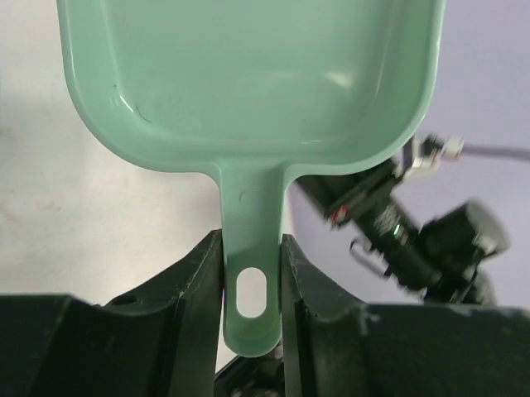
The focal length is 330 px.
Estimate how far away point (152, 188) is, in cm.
52.0
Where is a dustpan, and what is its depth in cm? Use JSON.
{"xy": [257, 95], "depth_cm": 14.6}
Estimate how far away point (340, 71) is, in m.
0.146
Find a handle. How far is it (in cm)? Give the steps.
Pixel: (252, 192)
Endpoints: (252, 164), (252, 356)
Apparent size = 356 − 164 = 192 px
Physical size ≈ 8.0 cm
Depth = focal length × physical size ÷ apparent size = 330 × 8.0 ÷ 192 = 13.8 cm
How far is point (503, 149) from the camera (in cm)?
64.6
